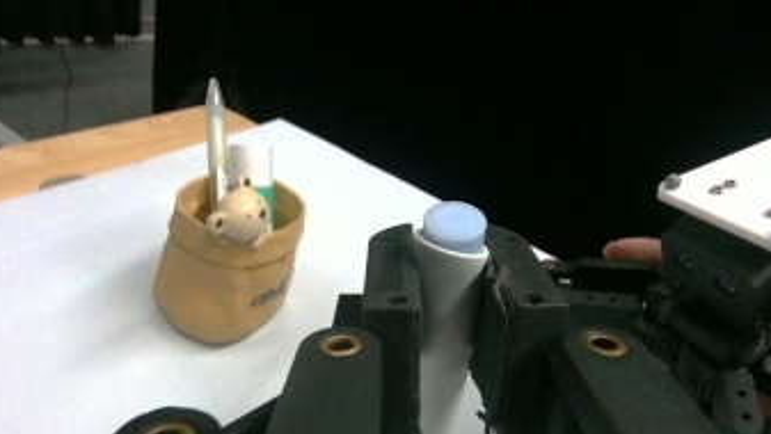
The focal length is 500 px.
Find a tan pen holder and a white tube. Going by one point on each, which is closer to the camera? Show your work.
Tan pen holder: at (223, 282), depth ≈ 27.0 cm
White tube: at (451, 252), depth ≈ 9.2 cm
Depths: 9.2 < 27.0
Closer to the camera: white tube
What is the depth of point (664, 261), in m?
0.222
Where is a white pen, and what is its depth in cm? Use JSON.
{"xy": [216, 101], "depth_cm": 29.2}
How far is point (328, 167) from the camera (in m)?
0.527
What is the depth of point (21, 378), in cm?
24.4
